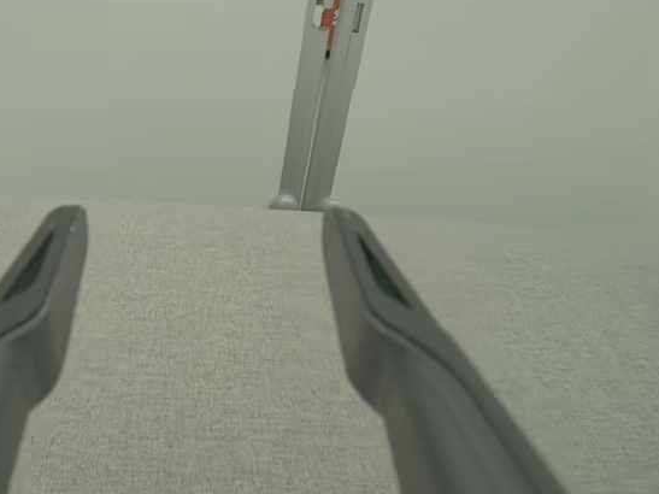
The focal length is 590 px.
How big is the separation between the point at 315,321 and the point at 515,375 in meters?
0.111

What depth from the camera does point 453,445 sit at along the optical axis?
0.073 metres

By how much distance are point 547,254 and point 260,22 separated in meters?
0.422

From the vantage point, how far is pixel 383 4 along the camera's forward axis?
73.0 cm

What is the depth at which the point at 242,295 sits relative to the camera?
374 millimetres

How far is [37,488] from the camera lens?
9.16 inches

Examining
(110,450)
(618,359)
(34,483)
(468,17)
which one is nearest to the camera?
(34,483)

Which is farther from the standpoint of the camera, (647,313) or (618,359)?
(647,313)

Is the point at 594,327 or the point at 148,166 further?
the point at 148,166

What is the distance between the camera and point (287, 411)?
0.301 meters

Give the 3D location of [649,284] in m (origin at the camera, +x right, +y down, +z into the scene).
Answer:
(0.228, 0.026, 0.496)

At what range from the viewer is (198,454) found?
0.874 ft

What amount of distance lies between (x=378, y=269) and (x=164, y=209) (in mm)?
393

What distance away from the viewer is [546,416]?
339 millimetres

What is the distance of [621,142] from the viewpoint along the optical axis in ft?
2.922

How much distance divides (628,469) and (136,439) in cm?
23.1

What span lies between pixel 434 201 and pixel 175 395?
0.648 meters

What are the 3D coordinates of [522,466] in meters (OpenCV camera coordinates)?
(0.020, 0.023, 0.071)

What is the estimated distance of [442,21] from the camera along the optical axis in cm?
75.6

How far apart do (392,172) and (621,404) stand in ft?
1.739

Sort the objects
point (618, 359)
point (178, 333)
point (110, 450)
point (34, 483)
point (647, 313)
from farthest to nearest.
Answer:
point (647, 313)
point (618, 359)
point (178, 333)
point (110, 450)
point (34, 483)

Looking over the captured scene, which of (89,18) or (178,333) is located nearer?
(178,333)

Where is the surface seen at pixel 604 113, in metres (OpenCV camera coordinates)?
(0.354, -0.179, 0.865)
